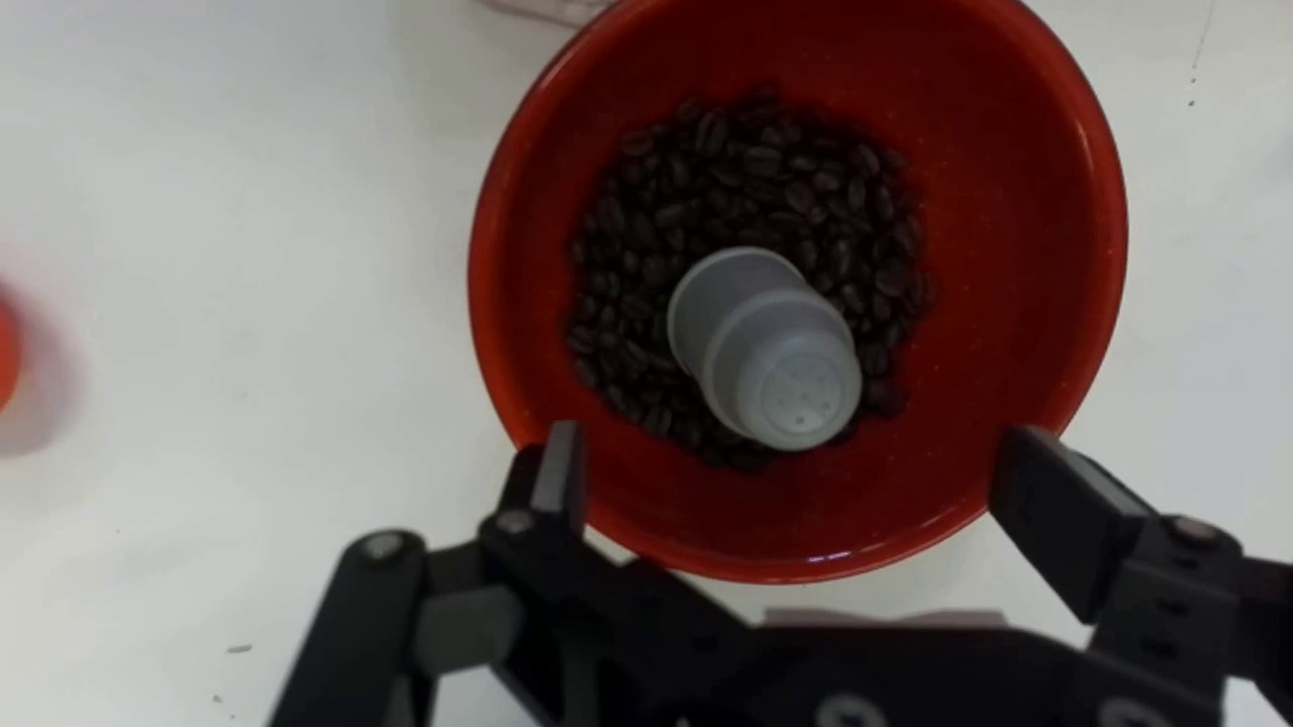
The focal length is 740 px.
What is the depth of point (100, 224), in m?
0.230
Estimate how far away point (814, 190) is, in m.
0.222
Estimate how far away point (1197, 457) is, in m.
0.273
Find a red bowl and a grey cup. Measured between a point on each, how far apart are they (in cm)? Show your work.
Red bowl: at (1010, 231), depth ~ 21.0 cm
Grey cup: at (765, 354), depth ~ 16.9 cm
Gap across the image ~ 8.4 cm
Depth gap = 21.0 - 16.9 = 4.1 cm
Total distance = sqrt(gap across the image**2 + depth gap**2) = sqrt(8.4**2 + 4.1**2) = 9.3 cm
